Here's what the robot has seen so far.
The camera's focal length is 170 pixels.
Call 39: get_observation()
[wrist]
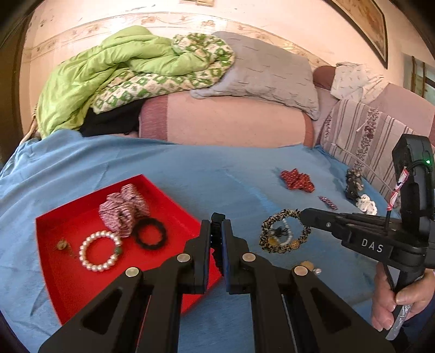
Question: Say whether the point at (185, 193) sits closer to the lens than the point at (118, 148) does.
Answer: yes

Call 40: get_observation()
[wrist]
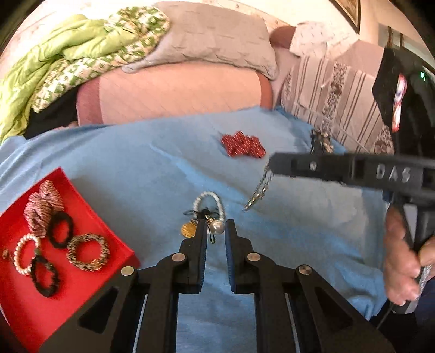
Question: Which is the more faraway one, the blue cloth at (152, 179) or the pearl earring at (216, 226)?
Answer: the blue cloth

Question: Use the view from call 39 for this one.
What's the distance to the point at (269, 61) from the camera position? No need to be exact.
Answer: 58 cm

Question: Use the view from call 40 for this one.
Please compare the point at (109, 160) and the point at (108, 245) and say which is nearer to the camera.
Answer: the point at (108, 245)

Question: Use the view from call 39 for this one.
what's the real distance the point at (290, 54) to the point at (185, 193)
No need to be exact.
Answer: 89 cm

